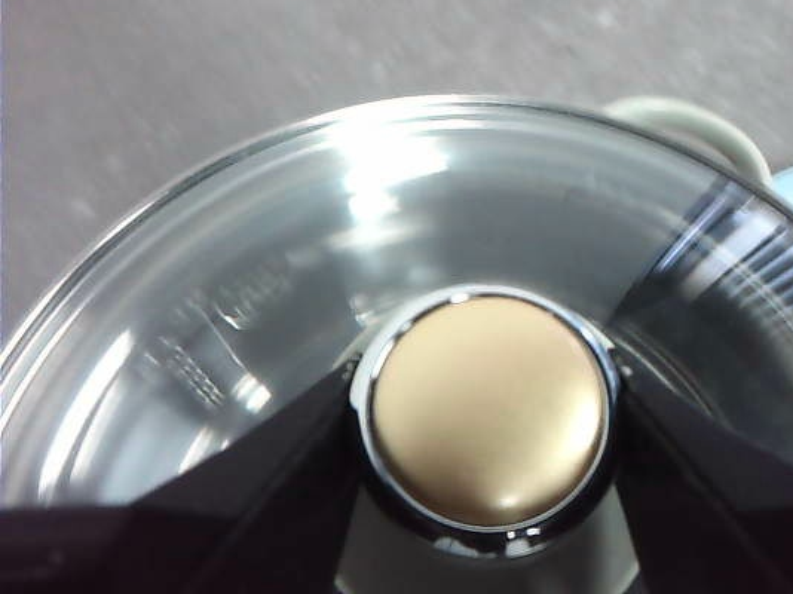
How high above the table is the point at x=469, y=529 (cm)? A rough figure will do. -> 21 centimetres
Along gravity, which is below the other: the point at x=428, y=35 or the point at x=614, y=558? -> the point at x=428, y=35
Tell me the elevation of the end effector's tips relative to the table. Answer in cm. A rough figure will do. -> 18 centimetres
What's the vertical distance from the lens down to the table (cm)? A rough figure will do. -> 31 centimetres
